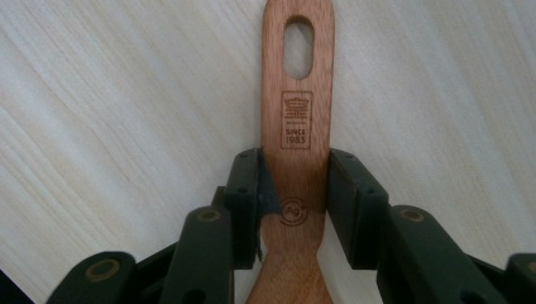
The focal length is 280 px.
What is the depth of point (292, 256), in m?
0.095
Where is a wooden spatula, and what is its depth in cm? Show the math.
Location: (297, 127)
Edges: (263, 151), (328, 152)
Apparent size = √((328 - 263)² + (152 - 151)²) = 65 px
Actual size ≈ 2.1 cm
Distance from the camera = focal length · actual size / apparent size = 280 · 2.1 / 65 = 9.0 cm
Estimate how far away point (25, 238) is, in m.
0.124
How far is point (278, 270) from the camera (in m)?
0.095
